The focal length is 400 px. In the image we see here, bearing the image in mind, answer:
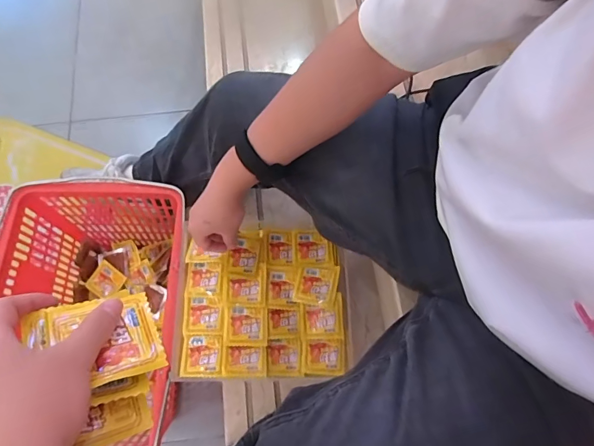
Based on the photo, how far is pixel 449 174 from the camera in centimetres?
36.8

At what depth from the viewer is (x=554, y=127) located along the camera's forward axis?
0.241 meters

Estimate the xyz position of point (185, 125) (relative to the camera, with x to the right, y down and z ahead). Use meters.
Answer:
(-0.194, -0.169, 0.678)

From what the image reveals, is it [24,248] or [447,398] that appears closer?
[447,398]

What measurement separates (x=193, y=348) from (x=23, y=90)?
3.817 feet

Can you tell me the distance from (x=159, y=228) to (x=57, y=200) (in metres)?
0.209

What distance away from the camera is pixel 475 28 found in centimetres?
30.6

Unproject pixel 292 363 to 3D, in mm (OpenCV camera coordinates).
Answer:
(-8, 220, 621)

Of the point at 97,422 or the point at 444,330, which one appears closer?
the point at 97,422

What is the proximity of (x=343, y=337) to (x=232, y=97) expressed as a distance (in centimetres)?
40.0

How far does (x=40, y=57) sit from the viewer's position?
4.242ft

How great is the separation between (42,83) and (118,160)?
69.0cm

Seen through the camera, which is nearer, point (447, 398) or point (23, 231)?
point (447, 398)

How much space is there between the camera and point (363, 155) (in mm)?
495

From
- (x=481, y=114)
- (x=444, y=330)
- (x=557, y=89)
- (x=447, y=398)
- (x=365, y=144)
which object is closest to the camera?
(x=557, y=89)

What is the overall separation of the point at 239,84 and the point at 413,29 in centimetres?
30.3

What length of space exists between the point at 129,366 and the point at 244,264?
0.360m

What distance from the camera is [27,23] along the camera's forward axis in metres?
1.276

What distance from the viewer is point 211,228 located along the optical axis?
1.752 ft

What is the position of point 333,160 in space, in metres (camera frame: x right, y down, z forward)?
(0.045, -0.079, 0.501)

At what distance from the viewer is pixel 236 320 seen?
2.036ft

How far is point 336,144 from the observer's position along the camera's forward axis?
0.496 m

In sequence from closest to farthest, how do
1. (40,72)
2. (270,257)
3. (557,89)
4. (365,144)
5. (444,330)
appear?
(557,89), (444,330), (365,144), (270,257), (40,72)
